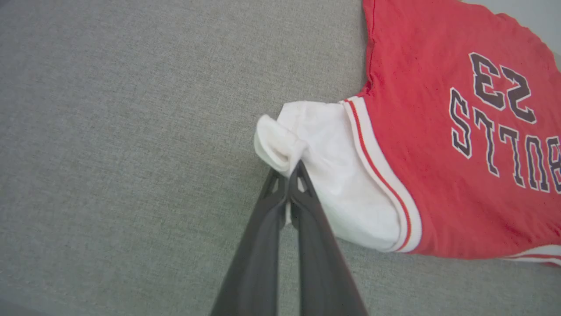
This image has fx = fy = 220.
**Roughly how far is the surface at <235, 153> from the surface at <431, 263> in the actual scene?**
17 cm

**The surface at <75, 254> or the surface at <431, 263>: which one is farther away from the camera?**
the surface at <431, 263>

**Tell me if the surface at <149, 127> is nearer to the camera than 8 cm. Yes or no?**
no

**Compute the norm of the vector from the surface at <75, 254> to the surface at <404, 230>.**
21 cm

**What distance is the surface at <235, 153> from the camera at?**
15 cm

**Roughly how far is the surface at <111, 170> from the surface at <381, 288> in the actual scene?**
20 cm

